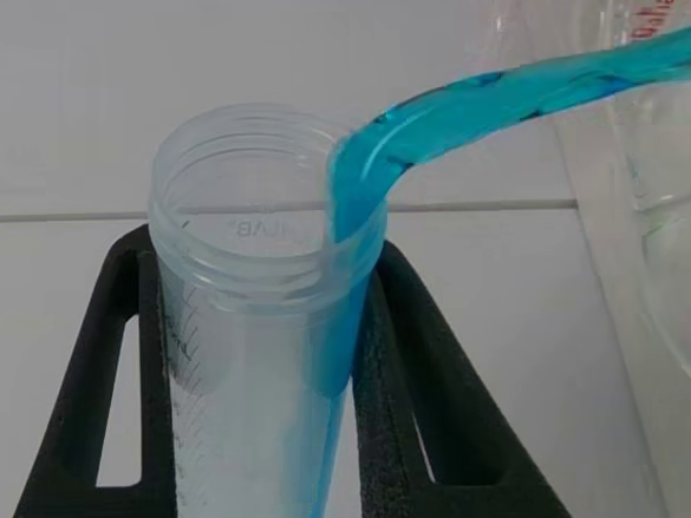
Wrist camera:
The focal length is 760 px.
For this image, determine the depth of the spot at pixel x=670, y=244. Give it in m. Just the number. 0.357
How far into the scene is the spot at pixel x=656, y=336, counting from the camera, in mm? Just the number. 373
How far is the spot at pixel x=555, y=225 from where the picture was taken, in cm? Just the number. 42.7
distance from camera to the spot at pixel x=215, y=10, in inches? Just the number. 19.5
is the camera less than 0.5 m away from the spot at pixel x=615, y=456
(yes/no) yes
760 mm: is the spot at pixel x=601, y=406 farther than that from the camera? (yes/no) no
